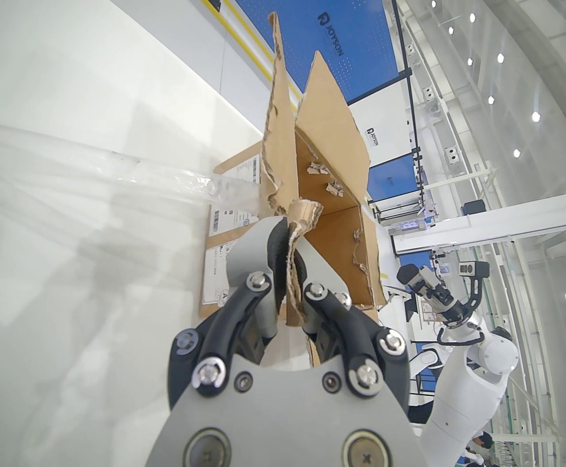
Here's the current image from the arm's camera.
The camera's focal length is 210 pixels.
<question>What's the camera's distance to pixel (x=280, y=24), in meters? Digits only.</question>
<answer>1.653</answer>
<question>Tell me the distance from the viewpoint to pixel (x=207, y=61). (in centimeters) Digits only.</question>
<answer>131.4</answer>
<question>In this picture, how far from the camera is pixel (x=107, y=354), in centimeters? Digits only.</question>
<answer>19.6</answer>
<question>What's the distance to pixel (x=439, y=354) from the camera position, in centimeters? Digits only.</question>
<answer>231.8</answer>
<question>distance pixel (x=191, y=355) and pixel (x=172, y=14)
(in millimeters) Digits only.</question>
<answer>1802</answer>
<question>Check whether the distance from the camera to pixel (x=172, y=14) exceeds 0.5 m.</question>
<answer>Yes.</answer>
